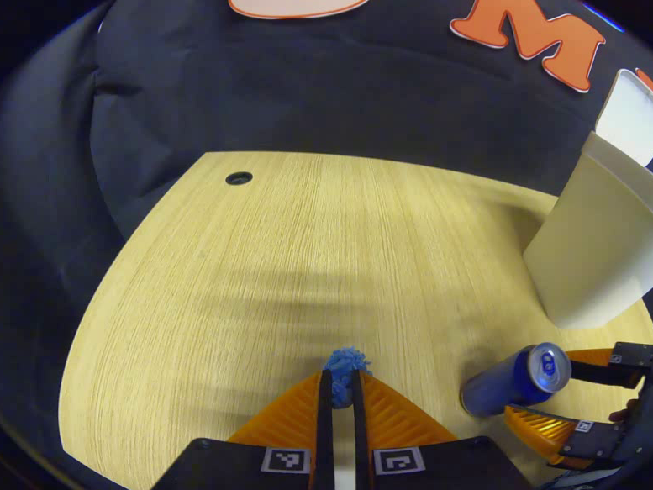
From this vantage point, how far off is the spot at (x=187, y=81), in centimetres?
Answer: 39.5 centimetres
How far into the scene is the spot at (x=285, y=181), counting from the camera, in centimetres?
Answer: 46.3 centimetres
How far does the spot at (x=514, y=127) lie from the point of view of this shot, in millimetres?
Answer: 465 millimetres
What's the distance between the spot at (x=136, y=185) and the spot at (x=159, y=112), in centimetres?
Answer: 20.2 centimetres
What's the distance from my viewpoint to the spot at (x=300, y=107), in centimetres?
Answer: 48.9 centimetres
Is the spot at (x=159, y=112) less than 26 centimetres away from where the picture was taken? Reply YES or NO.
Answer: NO
